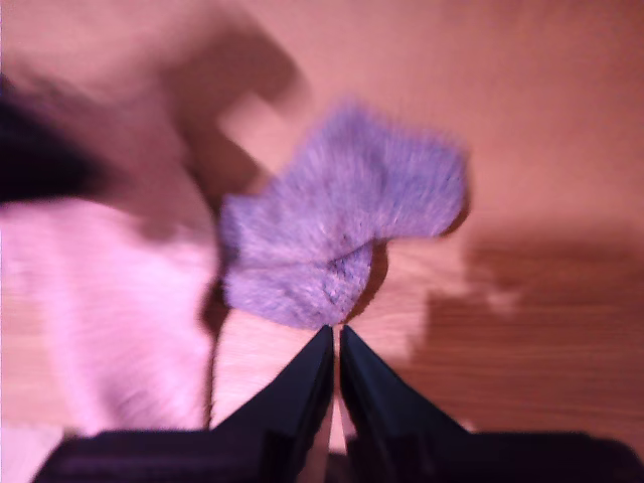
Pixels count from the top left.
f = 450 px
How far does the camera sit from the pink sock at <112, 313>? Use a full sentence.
The distance from the camera to the pink sock at <112, 313> is 26.4 centimetres.
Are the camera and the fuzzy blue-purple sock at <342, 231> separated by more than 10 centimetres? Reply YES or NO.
YES
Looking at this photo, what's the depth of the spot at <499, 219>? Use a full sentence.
From the viewpoint of this photo, the spot at <499, 219> is 27.2 centimetres away.
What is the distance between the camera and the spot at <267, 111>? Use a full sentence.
In camera coordinates, the spot at <267, 111> has a depth of 30.9 centimetres.
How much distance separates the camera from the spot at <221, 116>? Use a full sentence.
In camera coordinates, the spot at <221, 116> has a depth of 31.1 centimetres.
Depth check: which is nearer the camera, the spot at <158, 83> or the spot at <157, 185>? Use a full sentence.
The nearer to the camera, of the spot at <158, 83> and the spot at <157, 185>, is the spot at <157, 185>.
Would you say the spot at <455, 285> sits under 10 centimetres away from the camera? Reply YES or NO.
NO
